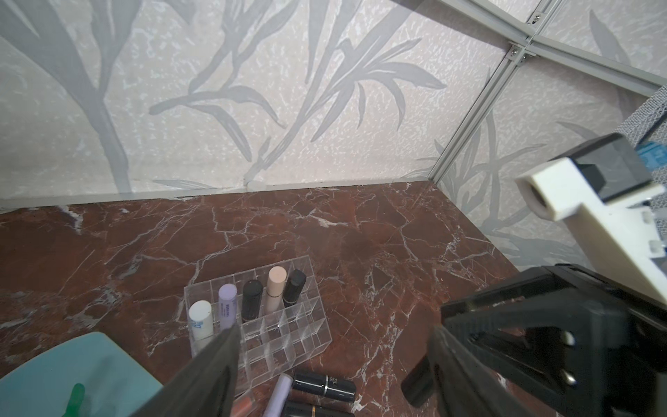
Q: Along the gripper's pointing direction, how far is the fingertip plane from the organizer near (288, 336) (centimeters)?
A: 13.7 cm or so.
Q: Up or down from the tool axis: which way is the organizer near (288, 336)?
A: Move down.
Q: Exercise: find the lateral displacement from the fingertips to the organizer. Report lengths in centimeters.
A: Approximately 5.6 cm left.
